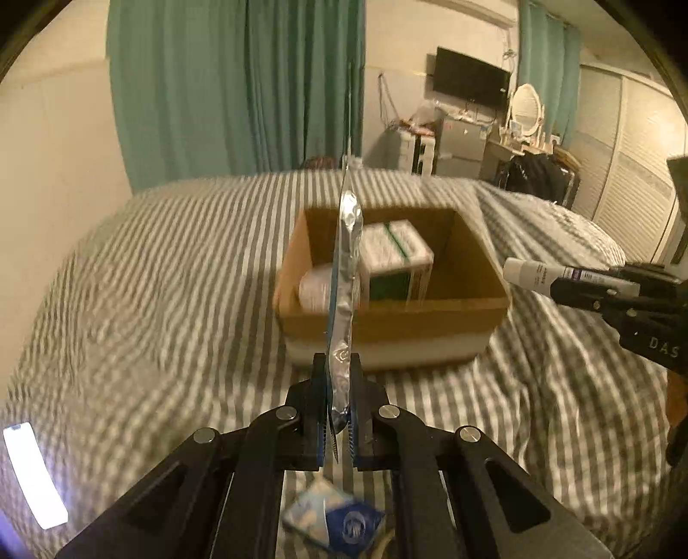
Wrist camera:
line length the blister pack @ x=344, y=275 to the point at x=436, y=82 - 243.5 cm
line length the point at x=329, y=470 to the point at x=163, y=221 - 52.1 cm
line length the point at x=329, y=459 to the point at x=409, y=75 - 239.7 cm
